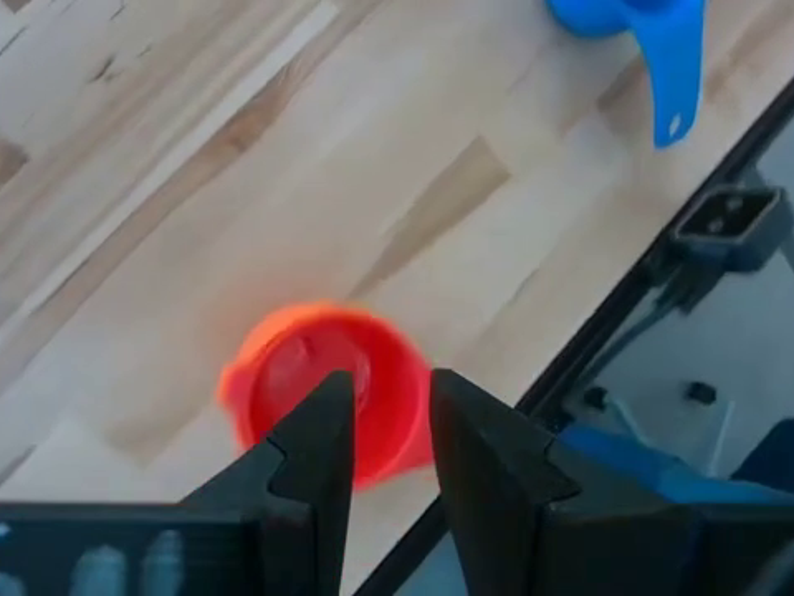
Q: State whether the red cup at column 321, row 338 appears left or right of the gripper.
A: left
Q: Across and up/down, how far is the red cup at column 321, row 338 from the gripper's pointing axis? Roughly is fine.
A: left by 2 centimeters and down by 5 centimeters
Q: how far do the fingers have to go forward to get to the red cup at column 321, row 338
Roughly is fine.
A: 15 centimeters
